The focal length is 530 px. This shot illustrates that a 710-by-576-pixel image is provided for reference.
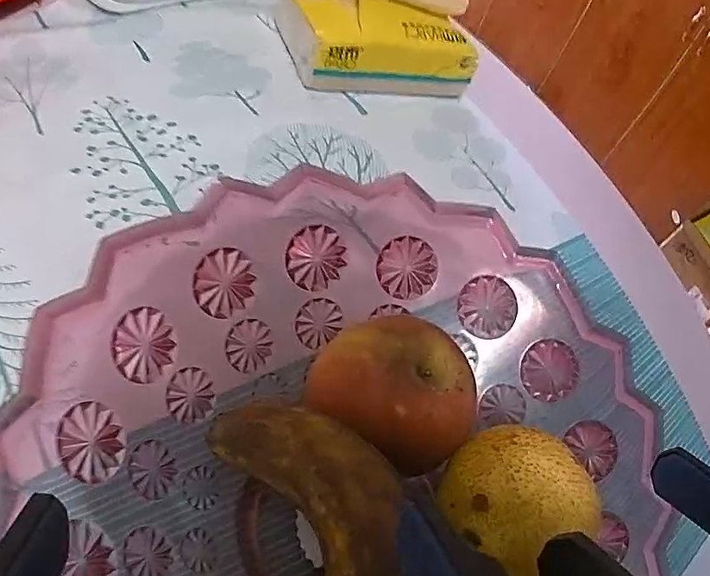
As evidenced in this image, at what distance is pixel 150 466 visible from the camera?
7.19 inches

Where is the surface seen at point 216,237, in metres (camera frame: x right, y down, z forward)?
(-0.055, -0.021, 0.208)

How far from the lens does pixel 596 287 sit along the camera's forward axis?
1.160 feet

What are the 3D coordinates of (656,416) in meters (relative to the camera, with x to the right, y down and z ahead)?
(0.145, 0.052, 0.216)

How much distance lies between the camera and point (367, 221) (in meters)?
0.239

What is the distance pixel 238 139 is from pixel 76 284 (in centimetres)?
14.1

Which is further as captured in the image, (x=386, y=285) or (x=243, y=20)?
(x=243, y=20)

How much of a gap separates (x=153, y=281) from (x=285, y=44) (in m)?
0.284

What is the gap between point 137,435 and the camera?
0.181 meters

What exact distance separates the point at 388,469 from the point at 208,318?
9.7cm

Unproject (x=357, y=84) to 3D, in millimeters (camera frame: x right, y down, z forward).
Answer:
(8, -151, 376)

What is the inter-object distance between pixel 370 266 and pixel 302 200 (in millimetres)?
45

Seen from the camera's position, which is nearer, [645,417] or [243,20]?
[645,417]

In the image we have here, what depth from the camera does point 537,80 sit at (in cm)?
178.6

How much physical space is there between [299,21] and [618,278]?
296 mm

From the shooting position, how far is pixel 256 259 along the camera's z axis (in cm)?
22.1

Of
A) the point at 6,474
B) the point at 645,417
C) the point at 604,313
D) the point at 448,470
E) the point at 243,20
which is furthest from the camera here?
the point at 243,20

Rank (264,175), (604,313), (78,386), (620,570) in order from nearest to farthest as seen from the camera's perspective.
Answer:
(620,570)
(78,386)
(264,175)
(604,313)

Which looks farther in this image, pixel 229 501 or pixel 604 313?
pixel 604 313

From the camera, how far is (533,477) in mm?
171

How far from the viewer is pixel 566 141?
447mm

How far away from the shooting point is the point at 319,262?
0.236 metres

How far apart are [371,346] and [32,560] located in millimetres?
143
